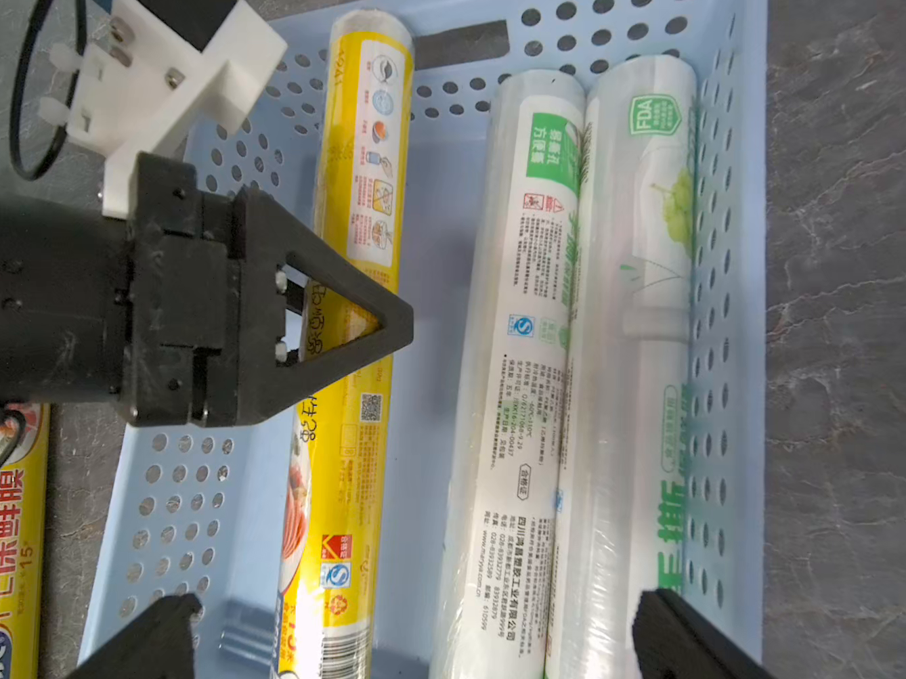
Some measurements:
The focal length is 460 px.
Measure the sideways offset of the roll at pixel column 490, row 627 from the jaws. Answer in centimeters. 3.1 cm to the right
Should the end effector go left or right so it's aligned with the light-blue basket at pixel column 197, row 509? Left
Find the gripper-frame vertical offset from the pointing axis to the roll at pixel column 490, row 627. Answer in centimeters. 7.8 cm down
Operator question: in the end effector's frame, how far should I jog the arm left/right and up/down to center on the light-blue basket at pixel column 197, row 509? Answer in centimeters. 12.0 cm to the left and 8.8 cm down
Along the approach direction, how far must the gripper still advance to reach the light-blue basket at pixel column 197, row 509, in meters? About 0.131 m
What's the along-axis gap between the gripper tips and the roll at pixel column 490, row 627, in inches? About 2.3 in
